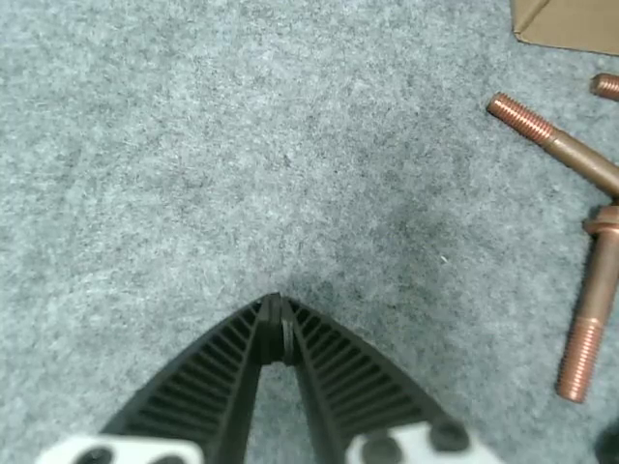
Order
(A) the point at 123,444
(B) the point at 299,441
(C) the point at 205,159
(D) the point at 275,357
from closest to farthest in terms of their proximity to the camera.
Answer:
(A) the point at 123,444
(D) the point at 275,357
(B) the point at 299,441
(C) the point at 205,159

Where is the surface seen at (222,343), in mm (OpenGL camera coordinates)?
(-21, -28, -108)

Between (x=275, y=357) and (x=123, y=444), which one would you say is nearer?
(x=123, y=444)

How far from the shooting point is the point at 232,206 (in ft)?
0.519

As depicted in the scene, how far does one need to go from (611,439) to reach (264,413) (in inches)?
4.86

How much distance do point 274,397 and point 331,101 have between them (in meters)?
0.112

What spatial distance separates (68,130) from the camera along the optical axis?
0.156 meters

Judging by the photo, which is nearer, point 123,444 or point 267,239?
point 123,444

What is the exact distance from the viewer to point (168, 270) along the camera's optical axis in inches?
5.87

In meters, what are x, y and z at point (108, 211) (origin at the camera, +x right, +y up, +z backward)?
(-0.069, 0.007, -0.152)

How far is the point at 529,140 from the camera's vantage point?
0.600ft

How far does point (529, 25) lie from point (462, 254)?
105mm

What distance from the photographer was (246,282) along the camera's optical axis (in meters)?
0.152

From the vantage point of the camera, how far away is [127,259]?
148mm

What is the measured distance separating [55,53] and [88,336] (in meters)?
0.105

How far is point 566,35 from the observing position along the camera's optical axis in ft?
0.621

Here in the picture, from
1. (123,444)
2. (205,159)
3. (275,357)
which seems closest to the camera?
(123,444)

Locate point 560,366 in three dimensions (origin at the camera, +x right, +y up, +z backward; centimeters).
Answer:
(9.3, -4.9, -16.1)

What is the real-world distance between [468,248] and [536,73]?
0.293 ft

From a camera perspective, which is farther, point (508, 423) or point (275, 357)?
point (508, 423)

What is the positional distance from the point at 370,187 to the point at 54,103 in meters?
0.119

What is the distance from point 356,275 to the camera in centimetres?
15.8

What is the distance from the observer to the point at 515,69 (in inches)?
7.54
